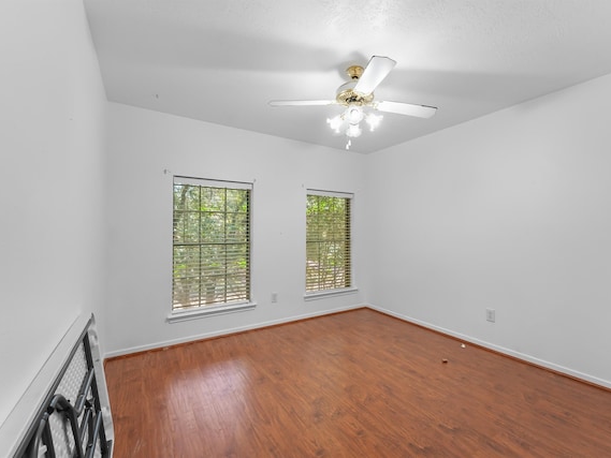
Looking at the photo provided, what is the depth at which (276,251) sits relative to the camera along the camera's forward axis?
12.6 ft

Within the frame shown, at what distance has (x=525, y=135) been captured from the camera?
2.75 m

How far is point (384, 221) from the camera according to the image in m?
4.38

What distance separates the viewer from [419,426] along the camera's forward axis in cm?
184

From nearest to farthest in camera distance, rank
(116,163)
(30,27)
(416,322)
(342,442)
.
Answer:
(30,27) < (342,442) < (116,163) < (416,322)

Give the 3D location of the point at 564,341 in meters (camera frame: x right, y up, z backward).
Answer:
(2.34, -1.02, -2.48)

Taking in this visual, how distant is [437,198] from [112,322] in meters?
3.92

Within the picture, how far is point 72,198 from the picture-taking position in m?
1.53

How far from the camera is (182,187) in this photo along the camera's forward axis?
3296 mm

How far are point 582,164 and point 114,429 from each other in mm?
4090

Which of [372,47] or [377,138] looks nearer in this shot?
[372,47]

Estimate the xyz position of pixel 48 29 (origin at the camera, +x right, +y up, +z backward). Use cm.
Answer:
(-97, 76, -111)

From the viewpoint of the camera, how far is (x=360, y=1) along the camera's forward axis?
158 centimetres

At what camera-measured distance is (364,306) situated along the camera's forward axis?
4653mm

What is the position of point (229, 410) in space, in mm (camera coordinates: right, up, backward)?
(-534, -1283, -2028)

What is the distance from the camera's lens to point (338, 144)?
4.18 metres

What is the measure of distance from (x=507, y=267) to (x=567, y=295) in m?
0.53

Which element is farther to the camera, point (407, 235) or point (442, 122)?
point (407, 235)

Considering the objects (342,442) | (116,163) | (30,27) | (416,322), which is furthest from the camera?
(416,322)

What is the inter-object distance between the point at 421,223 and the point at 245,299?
2.55 meters

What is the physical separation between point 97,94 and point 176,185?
117cm

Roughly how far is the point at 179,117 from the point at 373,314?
3.69 m

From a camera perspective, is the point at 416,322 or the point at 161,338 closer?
the point at 161,338
